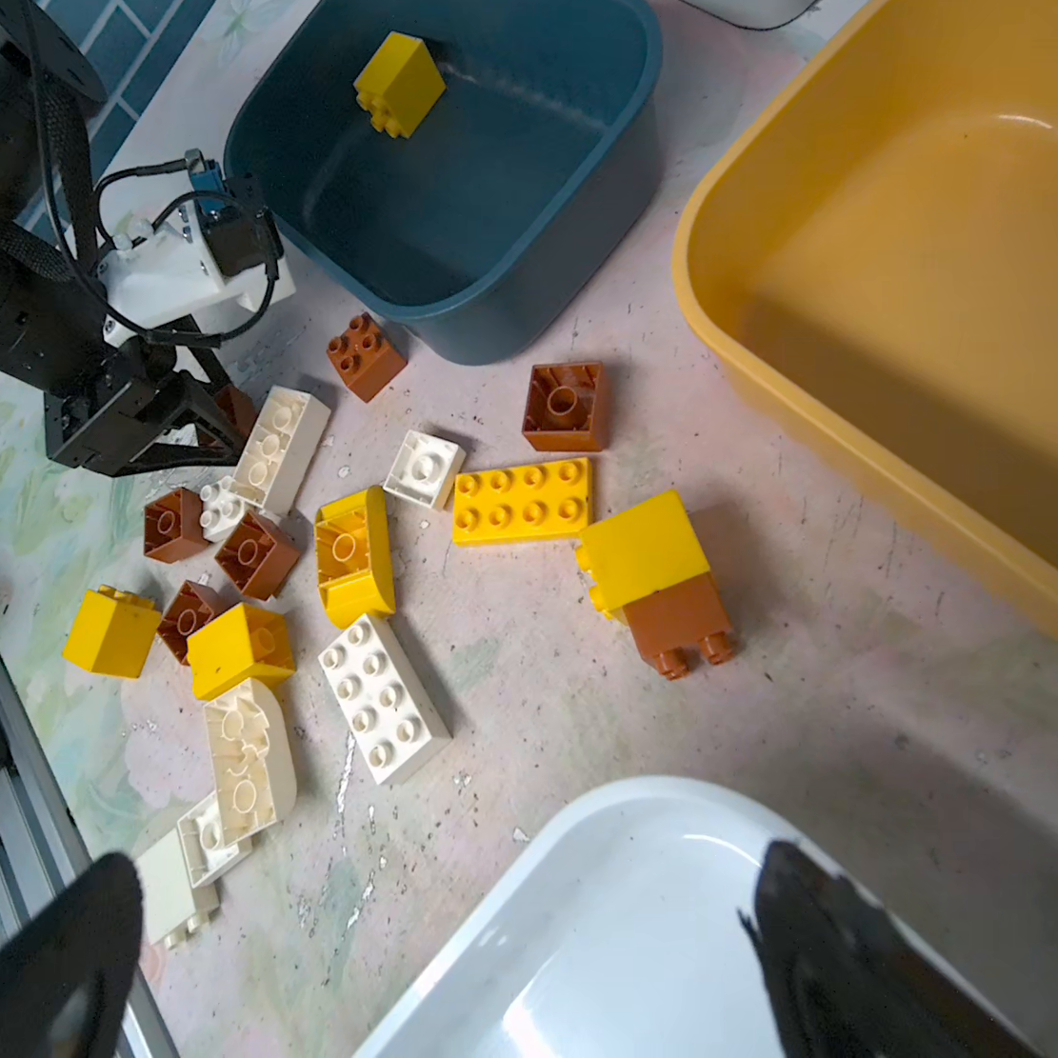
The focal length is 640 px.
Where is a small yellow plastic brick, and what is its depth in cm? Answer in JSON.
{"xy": [518, 504], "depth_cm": 28.8}
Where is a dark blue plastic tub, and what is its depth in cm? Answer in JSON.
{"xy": [461, 222], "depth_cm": 36.7}
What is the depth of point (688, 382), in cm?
27.8
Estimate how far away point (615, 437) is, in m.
0.286
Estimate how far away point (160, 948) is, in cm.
31.9
